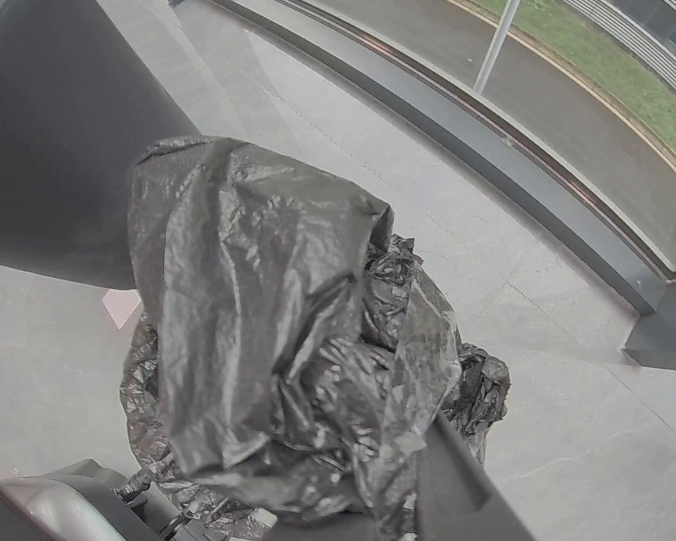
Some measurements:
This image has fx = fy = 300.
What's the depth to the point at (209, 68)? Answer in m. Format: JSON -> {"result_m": 0.587}
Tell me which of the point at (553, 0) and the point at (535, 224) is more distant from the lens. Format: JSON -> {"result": "point at (535, 224)"}
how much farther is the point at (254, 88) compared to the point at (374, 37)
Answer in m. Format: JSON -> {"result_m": 0.084}
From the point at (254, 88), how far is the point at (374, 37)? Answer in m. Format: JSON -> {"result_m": 0.264}
